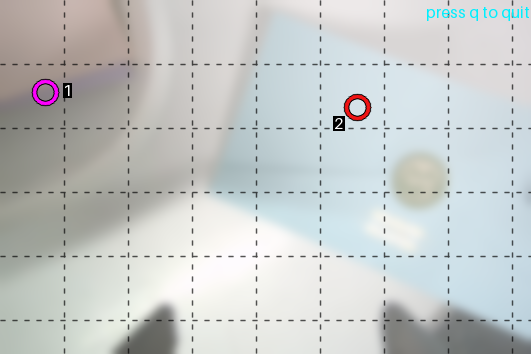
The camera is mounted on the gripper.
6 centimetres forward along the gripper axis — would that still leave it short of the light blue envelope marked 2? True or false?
true

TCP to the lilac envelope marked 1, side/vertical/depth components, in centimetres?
left 10.5 centimetres, up 6.8 centimetres and forward 5.2 centimetres

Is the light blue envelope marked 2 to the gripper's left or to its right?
right

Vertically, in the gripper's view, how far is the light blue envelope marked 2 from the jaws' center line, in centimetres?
up 5.4 centimetres

